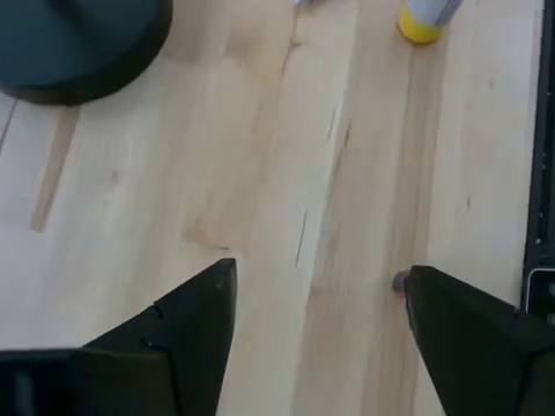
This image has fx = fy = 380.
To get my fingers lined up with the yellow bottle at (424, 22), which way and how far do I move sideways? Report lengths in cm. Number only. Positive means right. 8.1
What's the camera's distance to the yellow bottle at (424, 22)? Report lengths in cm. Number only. 25.5
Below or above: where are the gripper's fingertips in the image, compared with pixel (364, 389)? above
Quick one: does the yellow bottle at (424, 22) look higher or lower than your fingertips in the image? higher
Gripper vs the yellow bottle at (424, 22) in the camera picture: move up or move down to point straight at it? up
